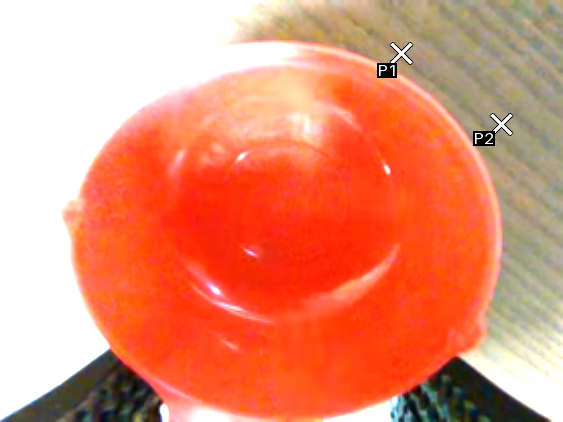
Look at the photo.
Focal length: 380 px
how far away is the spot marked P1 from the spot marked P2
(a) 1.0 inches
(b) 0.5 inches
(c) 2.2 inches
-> (a)
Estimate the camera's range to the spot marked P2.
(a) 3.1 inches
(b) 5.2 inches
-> (a)
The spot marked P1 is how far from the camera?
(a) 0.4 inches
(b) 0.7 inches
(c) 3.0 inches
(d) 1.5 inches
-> (c)
